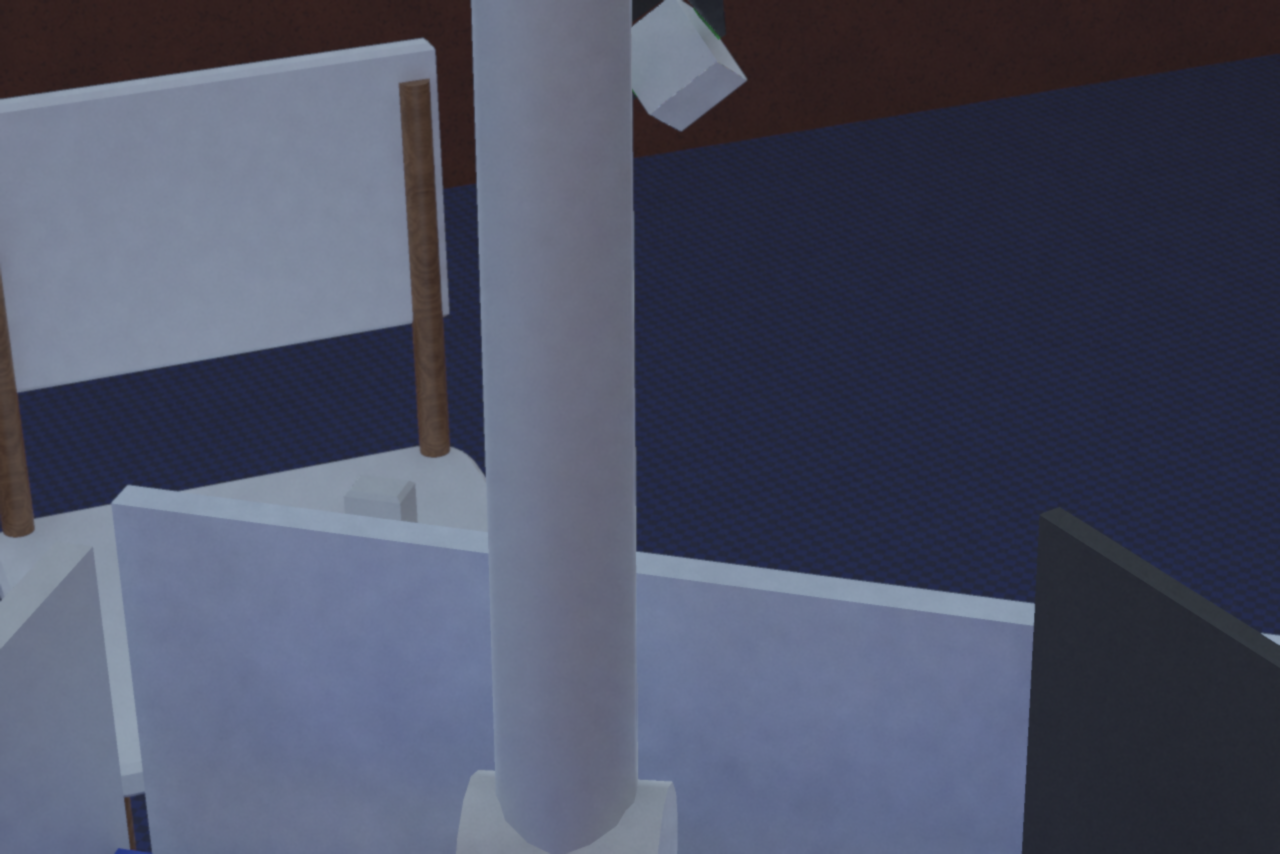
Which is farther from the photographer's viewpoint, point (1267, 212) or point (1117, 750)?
point (1267, 212)

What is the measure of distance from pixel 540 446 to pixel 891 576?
2.176 metres

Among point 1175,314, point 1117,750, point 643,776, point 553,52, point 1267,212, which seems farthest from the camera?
point 1267,212

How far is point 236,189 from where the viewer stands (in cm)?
247.7

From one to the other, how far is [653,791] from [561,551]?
0.461ft

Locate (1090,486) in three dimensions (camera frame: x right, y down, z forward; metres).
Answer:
(0.545, 0.072, 3.524)

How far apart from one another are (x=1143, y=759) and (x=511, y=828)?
46.8 centimetres

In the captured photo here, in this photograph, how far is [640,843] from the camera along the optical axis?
1.273m

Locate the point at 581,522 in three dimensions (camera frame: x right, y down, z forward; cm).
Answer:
(-2.4, 4.0, 121.3)

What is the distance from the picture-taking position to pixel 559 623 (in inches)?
48.46

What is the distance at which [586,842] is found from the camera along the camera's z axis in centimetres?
127.4

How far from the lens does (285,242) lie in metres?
2.515

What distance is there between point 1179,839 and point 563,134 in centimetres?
41.5

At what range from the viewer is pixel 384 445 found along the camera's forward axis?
11.977 feet

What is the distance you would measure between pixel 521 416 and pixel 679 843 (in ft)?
1.261

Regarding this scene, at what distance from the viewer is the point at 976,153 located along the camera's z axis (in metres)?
4.458

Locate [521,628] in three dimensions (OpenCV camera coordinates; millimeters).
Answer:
(-50, 86, 1237)

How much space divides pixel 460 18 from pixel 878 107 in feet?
2.363

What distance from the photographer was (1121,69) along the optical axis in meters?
4.715

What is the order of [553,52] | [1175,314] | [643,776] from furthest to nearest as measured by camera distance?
[1175,314]
[643,776]
[553,52]

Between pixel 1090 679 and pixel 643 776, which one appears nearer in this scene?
pixel 1090 679

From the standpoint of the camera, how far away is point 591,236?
1.167m

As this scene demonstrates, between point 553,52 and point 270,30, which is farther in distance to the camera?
point 270,30
